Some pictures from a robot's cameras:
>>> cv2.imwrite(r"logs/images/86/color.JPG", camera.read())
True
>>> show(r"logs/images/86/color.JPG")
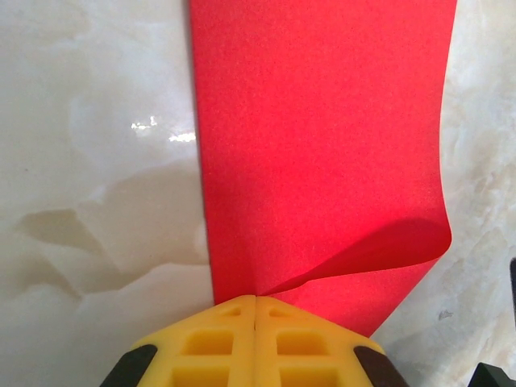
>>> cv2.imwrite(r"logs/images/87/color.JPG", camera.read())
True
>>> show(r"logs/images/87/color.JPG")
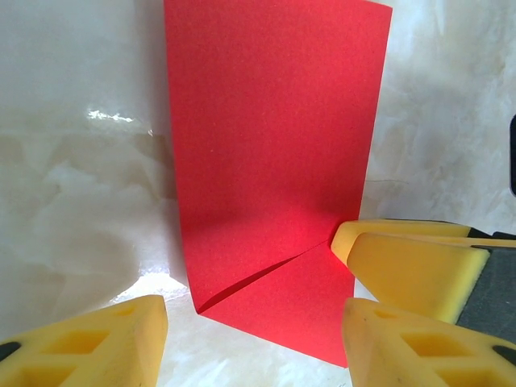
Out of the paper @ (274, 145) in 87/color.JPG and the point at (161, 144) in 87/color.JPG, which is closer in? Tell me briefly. The point at (161, 144) in 87/color.JPG, I think.
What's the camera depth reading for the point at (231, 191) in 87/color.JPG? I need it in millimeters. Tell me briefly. About 113 mm from the camera.
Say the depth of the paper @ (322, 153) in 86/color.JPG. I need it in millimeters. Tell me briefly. Close to 94 mm.
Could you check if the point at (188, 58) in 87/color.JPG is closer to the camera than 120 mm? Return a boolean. True
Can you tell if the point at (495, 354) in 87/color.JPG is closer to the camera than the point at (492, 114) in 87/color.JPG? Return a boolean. True
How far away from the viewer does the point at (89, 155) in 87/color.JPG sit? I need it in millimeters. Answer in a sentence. The depth is 85 mm.
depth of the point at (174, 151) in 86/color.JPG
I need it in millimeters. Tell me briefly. Somewhere near 71 mm.
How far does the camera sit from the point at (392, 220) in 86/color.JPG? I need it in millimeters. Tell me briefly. Roughly 118 mm from the viewpoint.
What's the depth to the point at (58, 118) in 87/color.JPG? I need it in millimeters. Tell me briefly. Estimated at 79 mm.
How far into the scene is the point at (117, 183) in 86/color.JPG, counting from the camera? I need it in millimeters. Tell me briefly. Roughly 67 mm.
